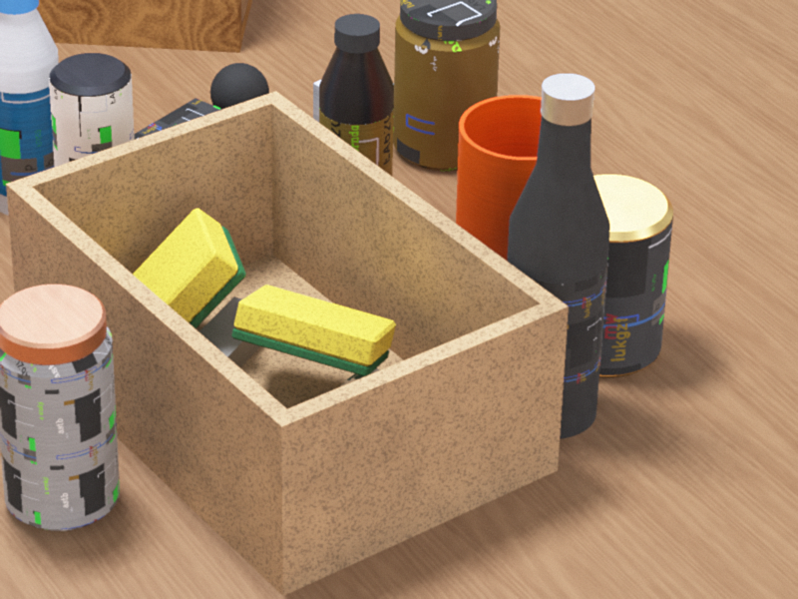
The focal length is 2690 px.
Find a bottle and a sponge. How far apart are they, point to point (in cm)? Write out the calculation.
Bottle: pixel (567, 238), depth ≈ 156.7 cm
Sponge: pixel (314, 329), depth ≈ 161.0 cm
Difference across the image ≈ 15.8 cm
Depth difference = 161.0 − 156.7 = 4.3 cm
Straight-line distance = √(difference across the image² + depth difference²) = √(15.8² + 4.3²) = 16.4 cm
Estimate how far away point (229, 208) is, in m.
1.760
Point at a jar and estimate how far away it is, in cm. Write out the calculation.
Pixel: (57, 408)
Edge pixels: (50, 284), (63, 530)
Apparent size = √((63 − 50)² + (530 − 284)²) = 246 px
Physical size ≈ 14.4 cm
Depth = focal length × physical size / apparent size = 2690 × 14.4 / 246 = 157.5 cm
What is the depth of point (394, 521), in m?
1.551
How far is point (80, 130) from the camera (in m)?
1.737
